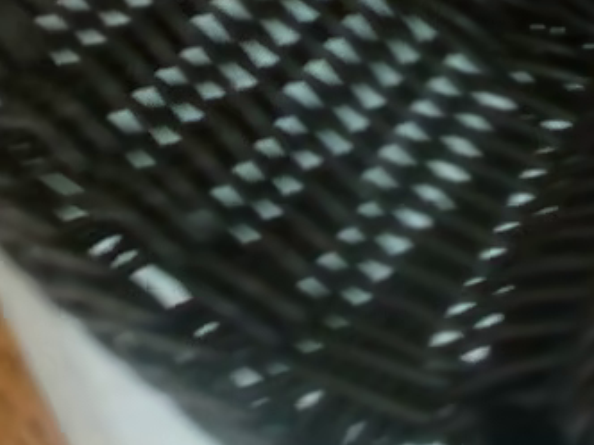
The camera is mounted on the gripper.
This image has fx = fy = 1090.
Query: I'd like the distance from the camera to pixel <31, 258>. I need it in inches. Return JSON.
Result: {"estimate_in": 6.7}
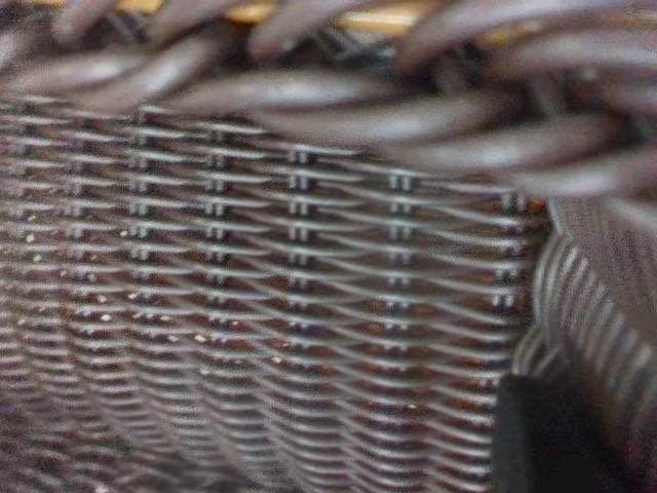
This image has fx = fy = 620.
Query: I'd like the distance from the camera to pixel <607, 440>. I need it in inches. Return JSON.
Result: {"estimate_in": 4.7}
